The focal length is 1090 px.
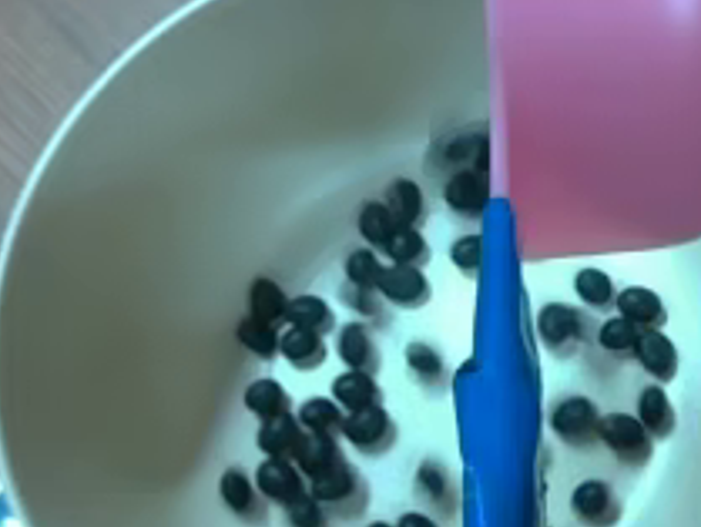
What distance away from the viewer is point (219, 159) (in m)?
0.269

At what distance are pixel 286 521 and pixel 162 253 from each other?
0.069 m

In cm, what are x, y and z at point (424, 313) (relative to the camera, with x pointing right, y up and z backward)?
(1.9, -1.3, -27.3)

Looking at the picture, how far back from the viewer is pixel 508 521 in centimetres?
8.1

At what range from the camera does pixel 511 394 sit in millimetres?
87

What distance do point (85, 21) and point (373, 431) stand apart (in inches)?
7.73

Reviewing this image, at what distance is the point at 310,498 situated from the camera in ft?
0.854

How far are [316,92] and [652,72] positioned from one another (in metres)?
0.158

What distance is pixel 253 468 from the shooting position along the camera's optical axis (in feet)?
0.876

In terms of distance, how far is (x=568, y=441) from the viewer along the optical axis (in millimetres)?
252

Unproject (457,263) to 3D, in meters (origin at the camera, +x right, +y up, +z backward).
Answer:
(0.028, 0.000, -0.274)

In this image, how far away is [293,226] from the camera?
11.21 inches

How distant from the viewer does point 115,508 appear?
0.769ft

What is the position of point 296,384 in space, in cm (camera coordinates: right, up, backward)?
(-1.2, -3.0, -27.4)

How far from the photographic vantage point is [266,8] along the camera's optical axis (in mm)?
250

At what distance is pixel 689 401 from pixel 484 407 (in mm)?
176
